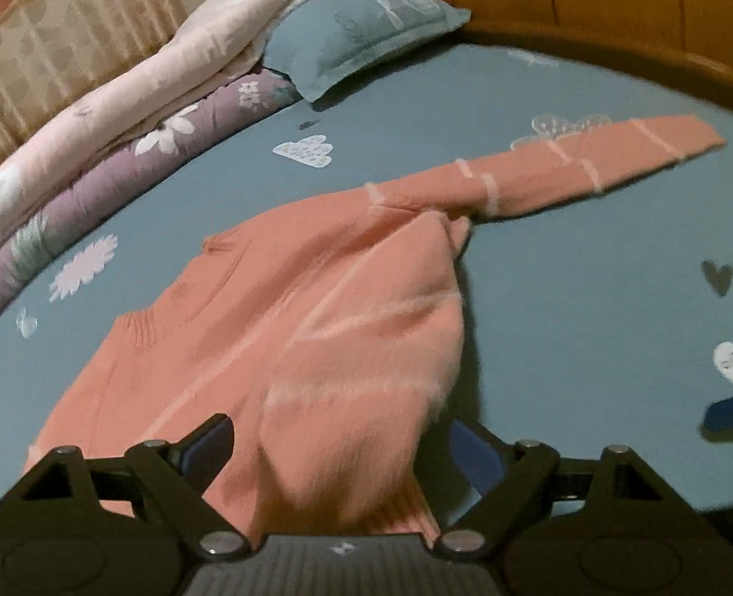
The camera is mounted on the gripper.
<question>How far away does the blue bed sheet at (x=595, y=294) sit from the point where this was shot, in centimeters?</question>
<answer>27.1</answer>
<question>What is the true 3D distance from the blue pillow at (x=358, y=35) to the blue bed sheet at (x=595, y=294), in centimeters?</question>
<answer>63.7</answer>
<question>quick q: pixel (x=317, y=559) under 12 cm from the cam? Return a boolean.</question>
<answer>True</answer>
